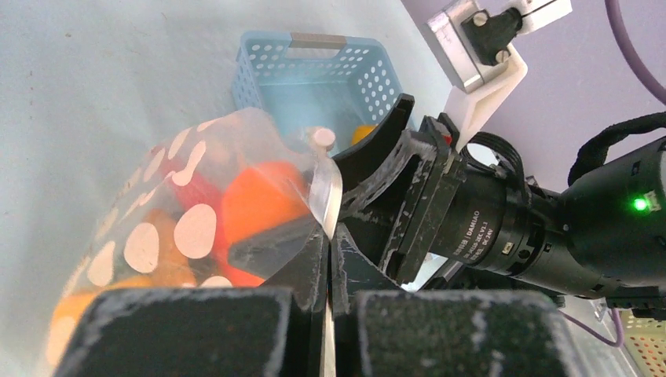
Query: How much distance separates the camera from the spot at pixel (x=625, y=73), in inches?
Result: 21.4 in.
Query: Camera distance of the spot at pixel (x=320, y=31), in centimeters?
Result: 53.5 cm.
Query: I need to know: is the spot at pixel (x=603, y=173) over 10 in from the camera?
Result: Nope.
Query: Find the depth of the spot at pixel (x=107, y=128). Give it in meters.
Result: 0.334 m.
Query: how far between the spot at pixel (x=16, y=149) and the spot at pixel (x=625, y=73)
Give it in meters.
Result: 0.805 m.
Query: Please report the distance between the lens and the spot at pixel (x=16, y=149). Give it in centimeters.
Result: 29.2 cm.
